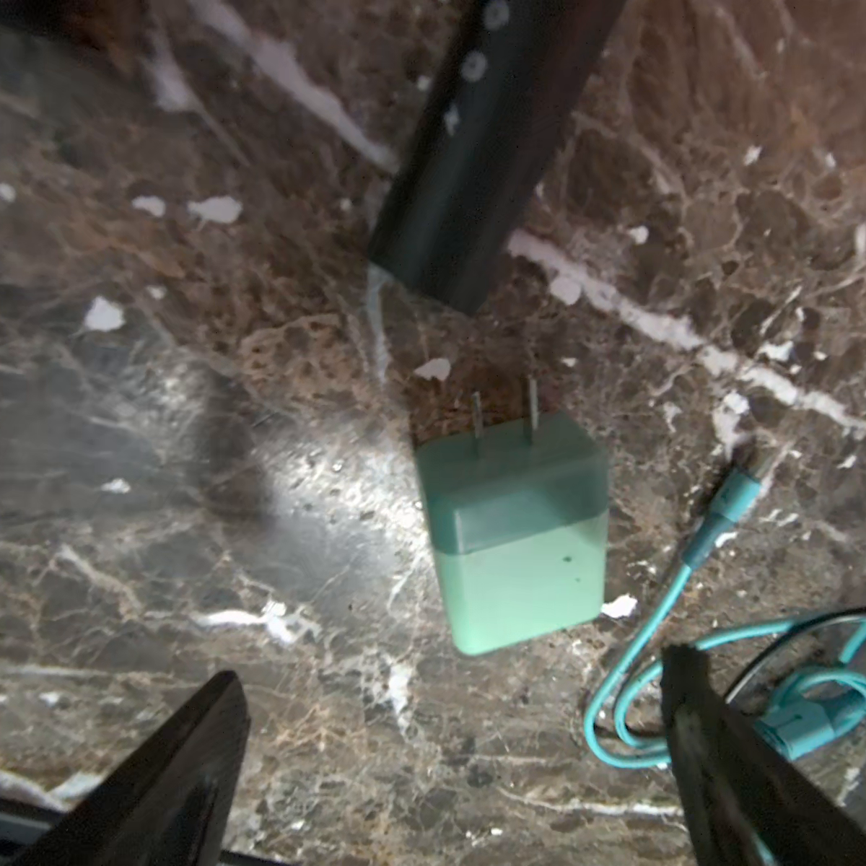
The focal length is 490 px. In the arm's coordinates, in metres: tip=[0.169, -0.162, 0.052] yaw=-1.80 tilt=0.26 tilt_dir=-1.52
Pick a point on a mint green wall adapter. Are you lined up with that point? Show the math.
Mint green wall adapter: pixel (512, 540)
Where the gripper would land: (413, 552)
Error right in the image ≈ 0.018 m
Error up in the image ≈ 0.020 m
Image right, in the arm's axes = (cos(yaw), sin(yaw)) = (cos(-1.80), sin(-1.80)) = (-0.227, -0.974)
Image up, in the arm's axes = (-sin(yaw), cos(yaw)) = (0.974, -0.227)
Move = error right * image right + error up * image up = 0.018 * (-0.227, -0.974) + 0.020 * (0.974, -0.227) = (0.015, -0.022) m
New position = tip + move = (0.169, -0.162) + (0.015, -0.022) = (0.184, -0.184) m
Length of the move = sqrt(0.015^2 + (-0.022)^2) = 0.027 m
Lined up (within 0.02 m)? 0.027 >= 0.02, so no
